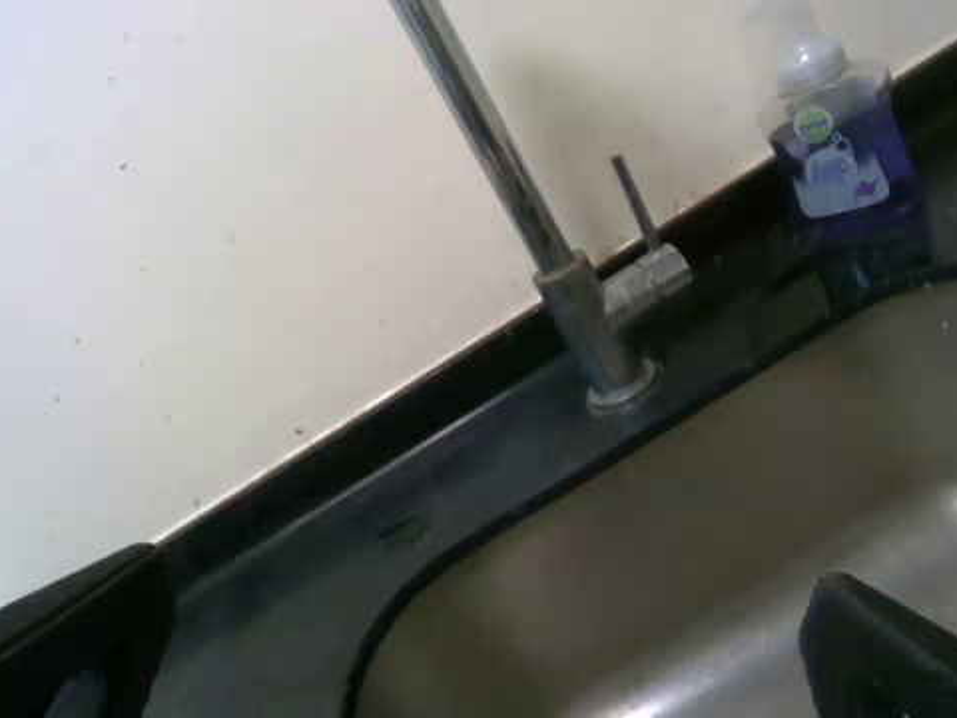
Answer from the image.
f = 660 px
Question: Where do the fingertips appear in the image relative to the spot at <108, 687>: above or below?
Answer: Above.

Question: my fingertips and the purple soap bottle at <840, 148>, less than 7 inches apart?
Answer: No.

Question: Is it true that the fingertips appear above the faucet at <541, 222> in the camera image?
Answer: No.

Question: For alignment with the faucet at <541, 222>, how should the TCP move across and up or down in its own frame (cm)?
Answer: 2.6 centimeters to the right and 3.5 centimeters down.

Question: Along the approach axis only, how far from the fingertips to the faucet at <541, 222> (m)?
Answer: 0.309 meters.

